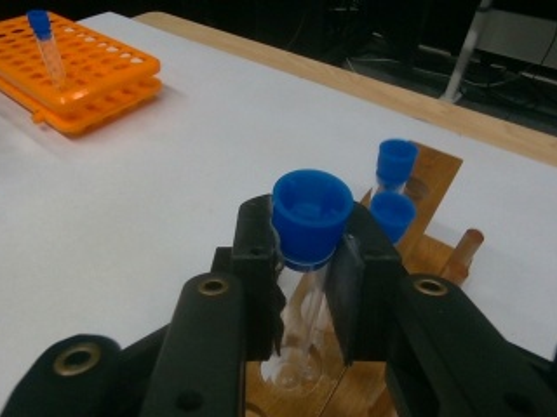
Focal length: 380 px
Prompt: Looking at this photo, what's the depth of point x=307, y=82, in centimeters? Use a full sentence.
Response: From where the picture was taken, point x=307, y=82 is about 47.3 centimeters away.

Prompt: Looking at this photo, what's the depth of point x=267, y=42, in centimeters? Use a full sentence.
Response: From where the picture was taken, point x=267, y=42 is about 161.5 centimeters away.

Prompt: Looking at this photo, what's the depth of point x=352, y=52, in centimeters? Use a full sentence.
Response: From where the picture was taken, point x=352, y=52 is about 200.1 centimeters away.

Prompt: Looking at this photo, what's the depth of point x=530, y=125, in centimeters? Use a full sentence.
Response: From where the picture was taken, point x=530, y=125 is about 158.2 centimeters away.

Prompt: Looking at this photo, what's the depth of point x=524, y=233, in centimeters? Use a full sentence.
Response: From where the picture was taken, point x=524, y=233 is about 30.6 centimeters away.

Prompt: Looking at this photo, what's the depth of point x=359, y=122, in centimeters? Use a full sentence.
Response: From where the picture was taken, point x=359, y=122 is about 41.3 centimeters away.

